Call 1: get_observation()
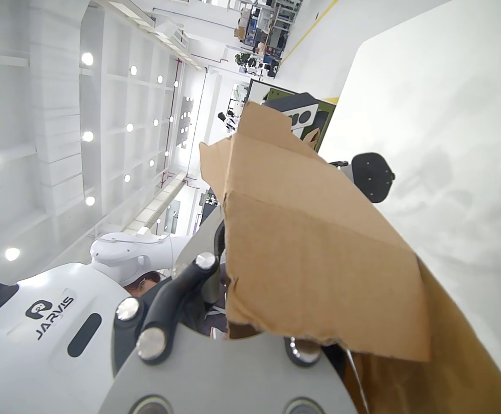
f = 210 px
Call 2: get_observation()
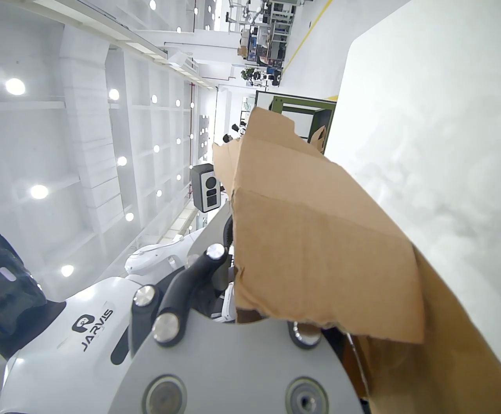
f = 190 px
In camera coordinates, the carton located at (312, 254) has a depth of 0.07 m.
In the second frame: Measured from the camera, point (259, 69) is 5.21 m away.
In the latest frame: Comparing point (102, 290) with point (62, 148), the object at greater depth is point (62, 148).
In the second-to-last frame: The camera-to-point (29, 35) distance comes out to 2.70 m.
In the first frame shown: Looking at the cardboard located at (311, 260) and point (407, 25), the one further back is point (407, 25).
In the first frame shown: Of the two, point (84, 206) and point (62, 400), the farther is point (84, 206).
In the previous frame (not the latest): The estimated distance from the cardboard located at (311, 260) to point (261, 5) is 6.07 m.
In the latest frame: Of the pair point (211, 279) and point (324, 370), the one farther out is point (211, 279).
